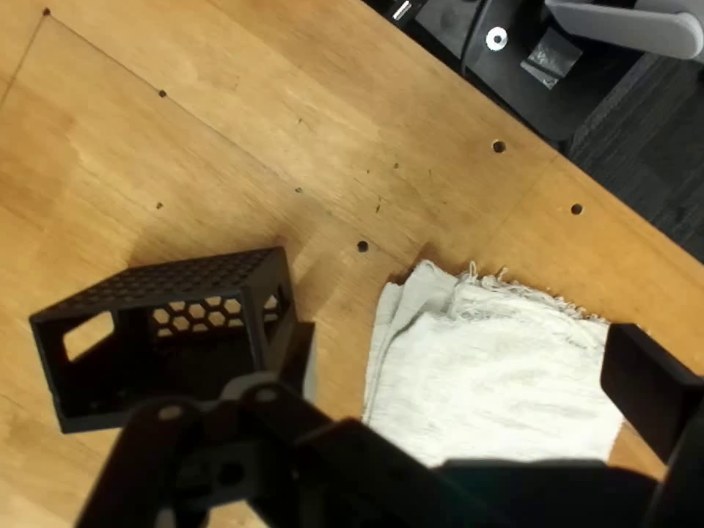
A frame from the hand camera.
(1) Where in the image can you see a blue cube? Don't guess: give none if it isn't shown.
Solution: none
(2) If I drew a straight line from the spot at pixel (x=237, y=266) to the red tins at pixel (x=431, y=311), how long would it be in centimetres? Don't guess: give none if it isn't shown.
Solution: none
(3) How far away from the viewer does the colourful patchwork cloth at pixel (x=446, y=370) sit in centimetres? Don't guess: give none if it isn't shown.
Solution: none
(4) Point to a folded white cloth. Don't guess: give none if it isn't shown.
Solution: (x=497, y=389)
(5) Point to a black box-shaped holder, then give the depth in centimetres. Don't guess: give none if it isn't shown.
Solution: (x=204, y=276), 36.8 centimetres
